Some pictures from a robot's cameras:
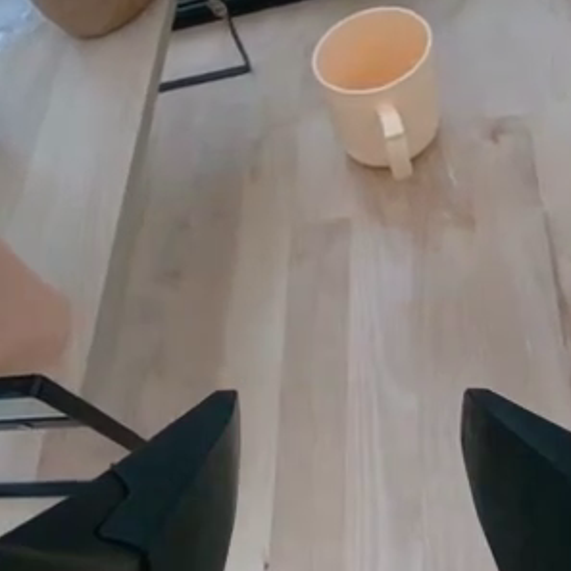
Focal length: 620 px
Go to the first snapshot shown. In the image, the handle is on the right.
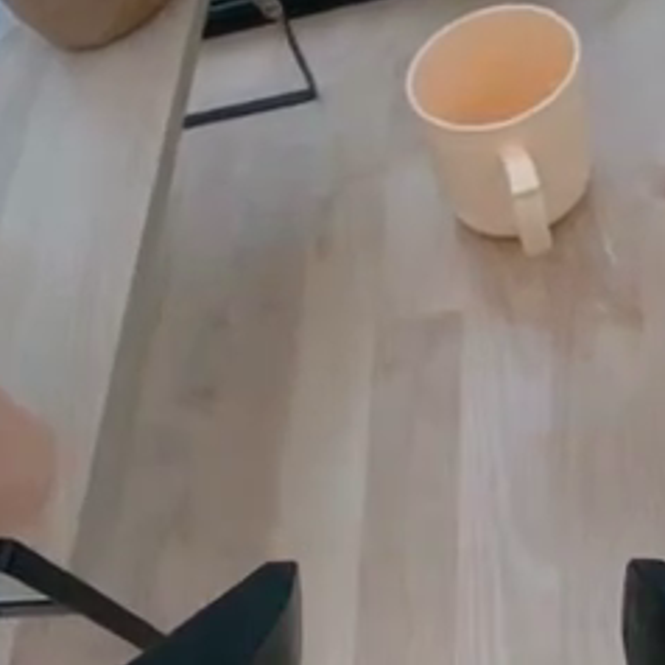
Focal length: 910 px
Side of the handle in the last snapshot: right.
